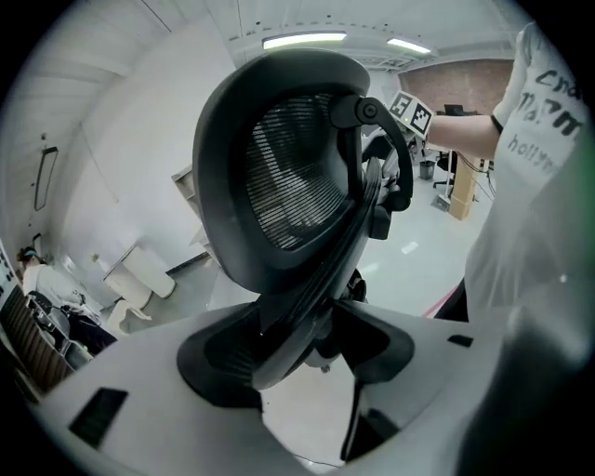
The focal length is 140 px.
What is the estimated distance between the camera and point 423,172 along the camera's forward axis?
196.2cm

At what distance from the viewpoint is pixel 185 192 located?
4.036 feet

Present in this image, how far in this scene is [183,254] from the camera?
1.705 m

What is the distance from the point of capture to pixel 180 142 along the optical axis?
98.5 cm

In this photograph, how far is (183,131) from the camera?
940 mm
